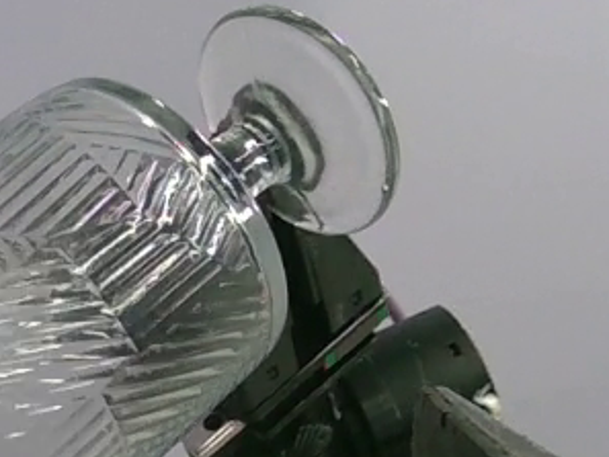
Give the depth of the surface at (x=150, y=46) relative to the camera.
roughly 76.3cm
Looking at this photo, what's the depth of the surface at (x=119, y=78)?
roughly 76.3cm
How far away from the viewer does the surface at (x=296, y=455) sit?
roughly 32.4cm
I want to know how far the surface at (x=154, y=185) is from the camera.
roughly 14.1cm
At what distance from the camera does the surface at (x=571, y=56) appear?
roughly 82.7cm
